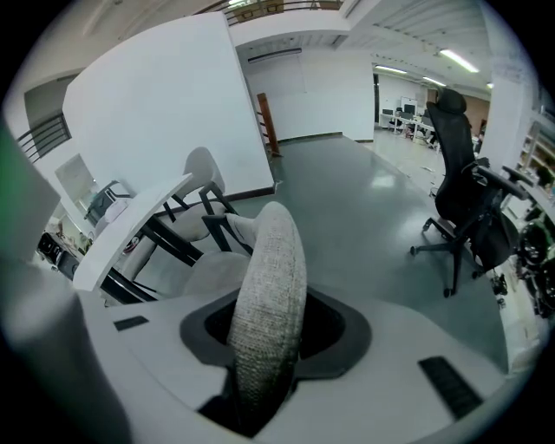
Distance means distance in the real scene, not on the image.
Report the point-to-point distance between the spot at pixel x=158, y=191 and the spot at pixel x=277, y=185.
1.43 m or so.
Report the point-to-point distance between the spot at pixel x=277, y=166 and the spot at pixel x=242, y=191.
0.99 m or so.
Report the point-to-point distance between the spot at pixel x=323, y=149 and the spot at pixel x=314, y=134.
1.41 m or so.
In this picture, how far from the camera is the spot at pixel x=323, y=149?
2.50 m or so.
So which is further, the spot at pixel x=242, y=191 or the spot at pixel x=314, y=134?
The spot at pixel x=314, y=134 is more distant.
